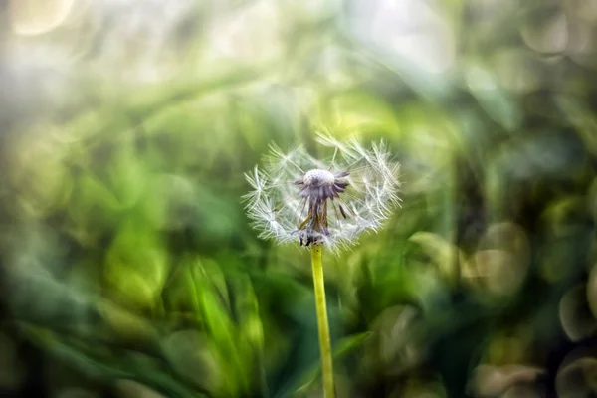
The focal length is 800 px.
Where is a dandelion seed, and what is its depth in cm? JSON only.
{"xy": [322, 194], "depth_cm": 20.7}
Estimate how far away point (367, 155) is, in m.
0.226
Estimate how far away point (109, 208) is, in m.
0.233
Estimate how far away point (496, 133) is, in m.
0.239
